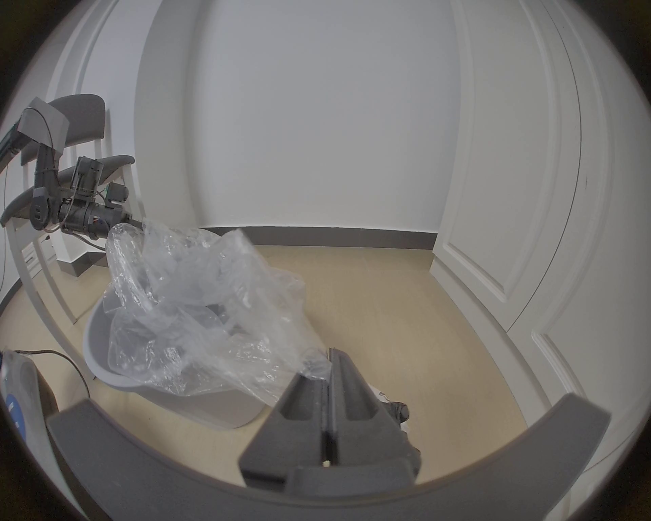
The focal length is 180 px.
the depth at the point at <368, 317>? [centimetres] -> about 45.3 cm
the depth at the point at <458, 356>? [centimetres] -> about 32.5 cm
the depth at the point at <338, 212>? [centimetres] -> about 74.7 cm
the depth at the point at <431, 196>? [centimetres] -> about 69.9 cm
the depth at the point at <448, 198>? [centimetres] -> about 50.0 cm
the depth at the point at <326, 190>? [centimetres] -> about 69.9 cm
